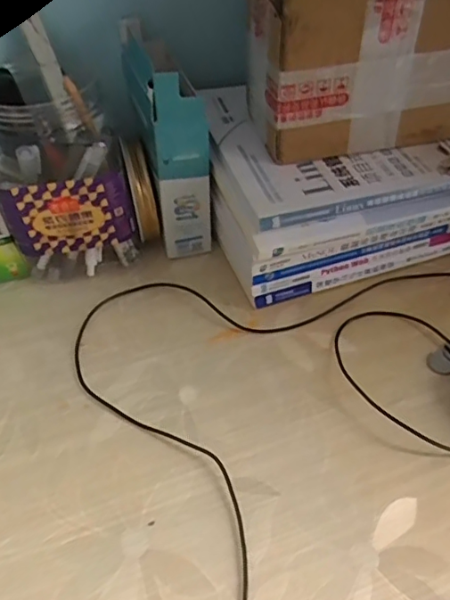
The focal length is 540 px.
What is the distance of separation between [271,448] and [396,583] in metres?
0.112

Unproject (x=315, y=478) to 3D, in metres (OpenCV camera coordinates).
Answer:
(0.060, 0.118, 0.349)

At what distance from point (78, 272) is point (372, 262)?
0.254 metres

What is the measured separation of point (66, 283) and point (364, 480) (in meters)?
0.294

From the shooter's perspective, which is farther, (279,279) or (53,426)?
(279,279)

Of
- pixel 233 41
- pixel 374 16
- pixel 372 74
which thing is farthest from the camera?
pixel 233 41

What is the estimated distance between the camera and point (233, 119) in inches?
18.14

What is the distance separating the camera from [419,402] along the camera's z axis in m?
0.390

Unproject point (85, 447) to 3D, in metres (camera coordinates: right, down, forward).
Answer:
(-0.094, 0.101, 0.375)

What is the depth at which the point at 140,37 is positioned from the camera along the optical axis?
0.448m

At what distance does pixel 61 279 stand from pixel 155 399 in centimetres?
15.0

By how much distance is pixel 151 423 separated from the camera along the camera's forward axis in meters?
0.384

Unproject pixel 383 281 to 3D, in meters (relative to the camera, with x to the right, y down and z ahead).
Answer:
(0.142, -0.016, 0.470)

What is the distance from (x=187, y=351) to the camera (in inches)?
16.62

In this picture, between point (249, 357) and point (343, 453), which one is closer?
point (343, 453)

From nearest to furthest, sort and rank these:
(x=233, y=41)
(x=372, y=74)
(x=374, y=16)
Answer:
(x=374, y=16), (x=372, y=74), (x=233, y=41)

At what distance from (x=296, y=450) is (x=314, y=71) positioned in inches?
10.08

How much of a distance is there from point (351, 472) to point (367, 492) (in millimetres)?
16

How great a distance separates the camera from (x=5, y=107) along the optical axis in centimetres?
39.3

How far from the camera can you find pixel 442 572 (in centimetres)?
30.5

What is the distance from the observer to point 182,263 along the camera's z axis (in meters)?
0.494

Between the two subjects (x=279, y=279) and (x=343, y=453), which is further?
(x=279, y=279)

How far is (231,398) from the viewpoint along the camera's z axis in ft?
1.287
